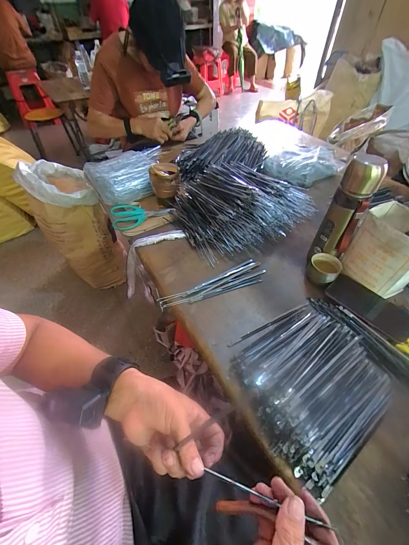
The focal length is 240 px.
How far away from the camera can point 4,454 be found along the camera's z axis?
19.2cm

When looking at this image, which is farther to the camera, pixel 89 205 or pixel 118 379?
pixel 89 205

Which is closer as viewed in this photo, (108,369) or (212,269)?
(108,369)

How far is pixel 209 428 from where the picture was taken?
0.934 ft

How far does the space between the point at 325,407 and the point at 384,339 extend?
0.639 feet

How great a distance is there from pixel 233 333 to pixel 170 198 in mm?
439

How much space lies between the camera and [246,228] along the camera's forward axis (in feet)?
1.937

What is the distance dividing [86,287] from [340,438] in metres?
1.275

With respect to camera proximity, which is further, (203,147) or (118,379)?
(203,147)

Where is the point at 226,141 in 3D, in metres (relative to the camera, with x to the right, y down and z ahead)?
(0.078, -0.462, 0.840)

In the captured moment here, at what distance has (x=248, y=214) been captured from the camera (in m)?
0.586

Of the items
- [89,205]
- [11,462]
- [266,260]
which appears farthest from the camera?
[89,205]

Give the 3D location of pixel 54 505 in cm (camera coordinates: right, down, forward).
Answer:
(-13.3, 20.7, 21.1)

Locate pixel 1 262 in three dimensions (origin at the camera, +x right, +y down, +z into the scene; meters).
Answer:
(-1.219, -0.059, 1.434)

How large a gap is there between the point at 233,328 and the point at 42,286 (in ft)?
4.332

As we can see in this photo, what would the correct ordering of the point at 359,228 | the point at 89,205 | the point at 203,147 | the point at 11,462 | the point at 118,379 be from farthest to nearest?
the point at 89,205, the point at 203,147, the point at 359,228, the point at 118,379, the point at 11,462

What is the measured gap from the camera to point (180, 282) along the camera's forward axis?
53.6cm

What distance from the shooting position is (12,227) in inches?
55.66

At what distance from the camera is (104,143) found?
199.3 centimetres

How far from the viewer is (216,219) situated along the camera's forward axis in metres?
0.595

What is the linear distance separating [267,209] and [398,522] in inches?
22.09

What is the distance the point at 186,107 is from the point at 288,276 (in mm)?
2024

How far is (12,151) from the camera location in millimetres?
1242
